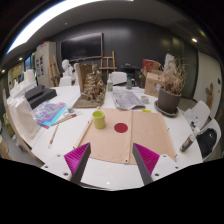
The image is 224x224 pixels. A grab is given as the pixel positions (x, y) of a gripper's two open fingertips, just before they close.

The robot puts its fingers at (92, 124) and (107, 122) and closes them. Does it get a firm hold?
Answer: No

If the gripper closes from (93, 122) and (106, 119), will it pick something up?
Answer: Yes

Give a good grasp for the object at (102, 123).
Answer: [[91, 120], [105, 120]]

